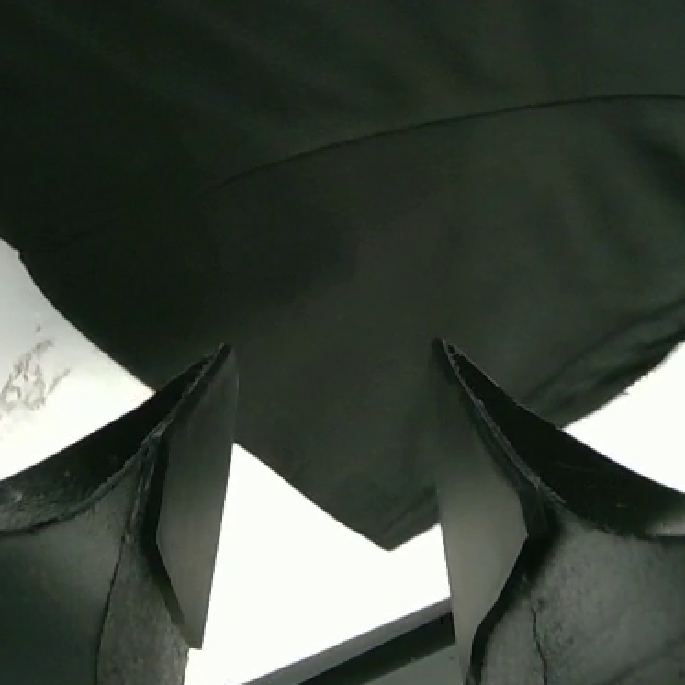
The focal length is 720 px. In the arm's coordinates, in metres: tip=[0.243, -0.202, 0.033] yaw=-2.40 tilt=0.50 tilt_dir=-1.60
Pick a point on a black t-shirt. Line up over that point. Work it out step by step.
Black t-shirt: pixel (318, 101)
Going straight down, the gripper lands at: (290, 304)
Gap right in the picture ≈ 0.008 m
Gap up in the picture ≈ 0.048 m
Picture right, in the arm's axes = (cos(yaw), sin(yaw)) = (cos(-2.40), sin(-2.40)) = (-0.737, -0.675)
Picture up, in the arm's axes = (-sin(yaw), cos(yaw)) = (0.675, -0.737)
Move = gap right * picture right + gap up * picture up = 0.008 * (-0.737, -0.675) + 0.048 * (0.675, -0.737) = (0.027, -0.041) m
Goal = tip + move = (0.243, -0.202) + (0.027, -0.041) = (0.270, -0.243) m
Distance to move = sqrt(0.027^2 + (-0.041)^2) = 0.049 m
Lined up to begin with (within 0.02 m)? 0.049 >= 0.02, so no
